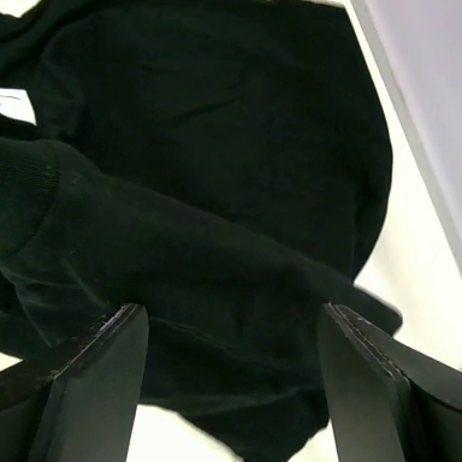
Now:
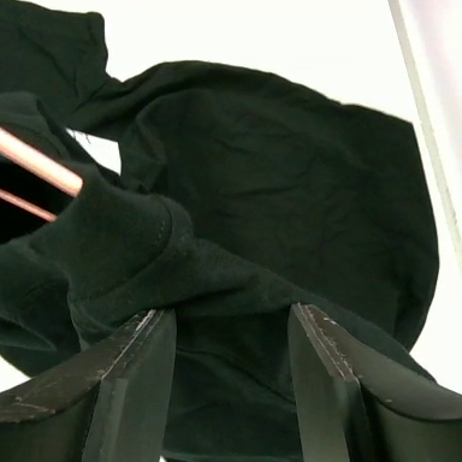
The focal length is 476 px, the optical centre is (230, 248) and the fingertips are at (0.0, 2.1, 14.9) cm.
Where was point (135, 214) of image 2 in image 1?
[10, 162]
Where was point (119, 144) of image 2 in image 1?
[28, 91]
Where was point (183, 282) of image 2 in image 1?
[90, 229]
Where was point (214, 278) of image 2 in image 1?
[123, 222]
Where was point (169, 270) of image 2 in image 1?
[69, 217]
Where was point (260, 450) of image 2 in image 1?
[221, 388]
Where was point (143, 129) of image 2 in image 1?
[53, 68]
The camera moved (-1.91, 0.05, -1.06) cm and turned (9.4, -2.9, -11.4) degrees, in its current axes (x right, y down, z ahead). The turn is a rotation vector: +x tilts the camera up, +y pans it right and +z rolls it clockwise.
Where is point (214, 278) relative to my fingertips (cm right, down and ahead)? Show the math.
In image 1: (123, 222)
Lens distortion: small
Corrected for the turn = (123, 222) rotated by (-9.4, 2.9, 11.4) degrees = (147, 282)
Shift in x = 147 - 214 = -67 px
Pixels from centre = 147 - 230 = -83 px
Depth = (focal length × move right - pixels from centre × move ahead) / shift = (476 × (-1.91) - (-83) × (-1.06)) / (-67) = (-909.16 - 87.98) / (-67) = -997.14 / (-67) = 14.9 cm
Right of the camera = (x - centre x) × depth / focal length = (214 - 230) × 14.9 / 476 = -0.5 cm
Down from the camera = (y - centre y) × depth / focal length = (278 - 248) × 14.9 / 476 = 0.9 cm
Offset = (right, down, depth) - fingertips = (-0.5, 0.9, 14.9) - (0.0, 2.1, 14.9) = (-0.5, -1.2, 0.0) cm
Would the fingertips close on that exact spot? maybe
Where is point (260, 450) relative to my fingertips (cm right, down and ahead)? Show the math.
In image 1: (221, 388)
Lens distortion: small
Corrected for the turn = (221, 388) rotated by (-9.4, 2.9, 11.4) degrees = (208, 475)
Shift in x = 208 - 260 = -52 px
Pixels from centre = 208 - 230 = -22 px
Depth = (focal length × move right - pixels from centre × move ahead) / shift = (476 × (-1.91) - (-22) × (-1.06)) / (-52) = (-909.16 - 23.32) / (-52) = -932.48 / (-52) = 17.9 cm
Right of the camera = (x - centre x) × depth / focal length = (260 - 230) × 17.9 / 476 = 1.1 cm
Down from the camera = (y - centre y) × depth / focal length = (450 - 248) × 17.9 / 476 = 7.6 cm
Offset = (right, down, depth) - fingertips = (1.1, 7.6, 17.9) - (0.0, 2.1, 14.9) = (1.1, 5.5, 3.0) cm
Would the fingertips close on that exact spot? no
